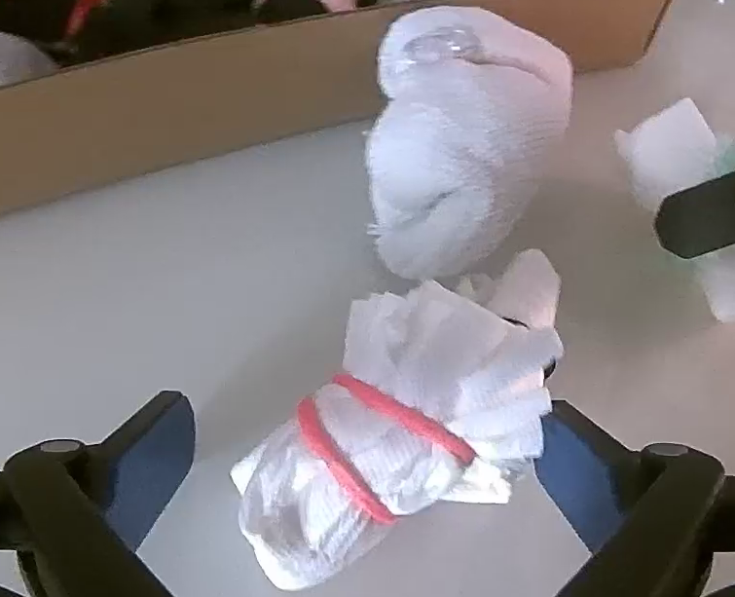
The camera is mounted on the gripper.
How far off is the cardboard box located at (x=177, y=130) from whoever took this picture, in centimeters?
20.2 centimetres
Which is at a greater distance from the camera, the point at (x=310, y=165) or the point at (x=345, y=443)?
the point at (x=310, y=165)
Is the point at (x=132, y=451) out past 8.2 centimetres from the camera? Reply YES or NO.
YES
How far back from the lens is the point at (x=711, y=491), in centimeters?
8.7 centimetres
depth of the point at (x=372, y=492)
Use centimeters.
13.0 centimetres
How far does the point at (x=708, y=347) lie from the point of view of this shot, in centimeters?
20.0 centimetres
